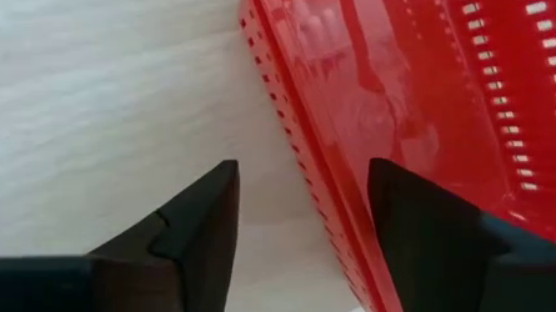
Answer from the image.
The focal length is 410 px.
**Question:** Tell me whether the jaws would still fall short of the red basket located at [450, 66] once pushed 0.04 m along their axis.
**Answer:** Yes.

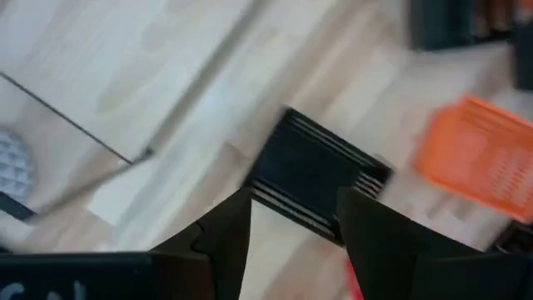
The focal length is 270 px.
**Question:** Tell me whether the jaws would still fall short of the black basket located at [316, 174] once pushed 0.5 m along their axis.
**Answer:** No.

